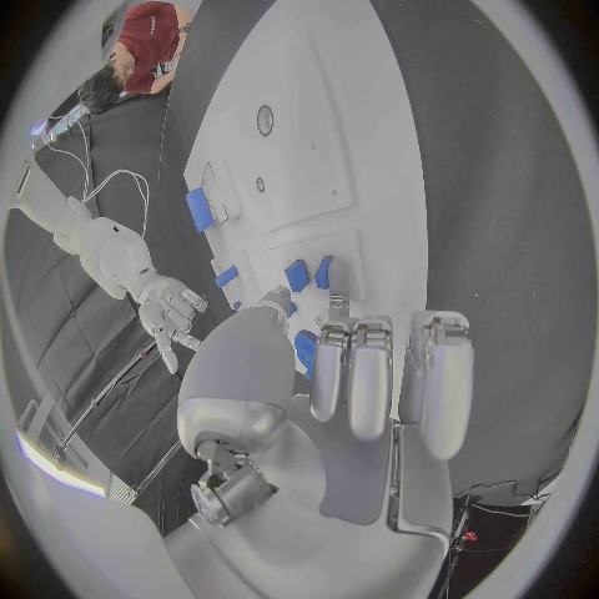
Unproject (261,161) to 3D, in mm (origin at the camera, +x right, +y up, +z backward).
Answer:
(-40, 106, -139)

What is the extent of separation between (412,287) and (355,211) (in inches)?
2.52

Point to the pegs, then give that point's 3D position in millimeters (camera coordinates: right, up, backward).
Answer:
(297,275), at (-5, 19, -161)

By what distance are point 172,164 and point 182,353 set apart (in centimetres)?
92.6

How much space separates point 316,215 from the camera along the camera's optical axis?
13.2 centimetres

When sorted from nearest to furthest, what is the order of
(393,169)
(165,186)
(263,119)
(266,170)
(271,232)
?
(393,169), (263,119), (266,170), (271,232), (165,186)

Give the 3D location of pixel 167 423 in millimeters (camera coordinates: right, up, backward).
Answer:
(-926, -681, -820)

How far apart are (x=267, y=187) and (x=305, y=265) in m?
0.072

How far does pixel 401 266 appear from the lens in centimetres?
11.3

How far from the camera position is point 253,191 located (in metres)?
0.164

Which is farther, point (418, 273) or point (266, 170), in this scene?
point (266, 170)

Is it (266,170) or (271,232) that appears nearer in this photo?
(266,170)

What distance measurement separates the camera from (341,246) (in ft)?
0.435

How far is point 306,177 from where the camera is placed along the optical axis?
120 mm

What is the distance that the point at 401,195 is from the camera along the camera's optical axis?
0.092 m

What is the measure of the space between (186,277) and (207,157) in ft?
3.124

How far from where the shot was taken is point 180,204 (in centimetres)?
39.5

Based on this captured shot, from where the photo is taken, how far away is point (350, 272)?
13.8 cm
